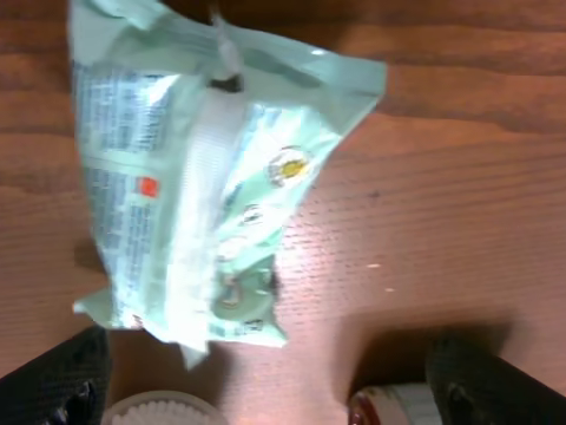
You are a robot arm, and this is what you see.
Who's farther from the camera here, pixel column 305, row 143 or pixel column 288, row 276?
pixel column 288, row 276
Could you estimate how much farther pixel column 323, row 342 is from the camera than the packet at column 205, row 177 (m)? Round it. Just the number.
0.10
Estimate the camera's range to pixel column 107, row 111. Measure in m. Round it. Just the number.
0.09
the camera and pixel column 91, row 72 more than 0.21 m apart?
Nope
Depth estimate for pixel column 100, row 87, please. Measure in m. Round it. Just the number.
0.09
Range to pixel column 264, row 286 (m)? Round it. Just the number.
0.15
